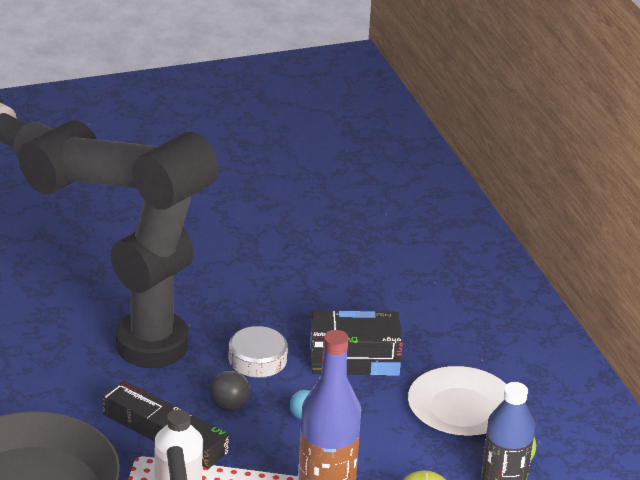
Prompt: Would the ball at (230,390) make it through a 0.1 m-wide passage? Answer yes or no.
Response: Yes.

Prompt: How much jaw opening does the can at (258,352) require?
Response: 0.08 m.

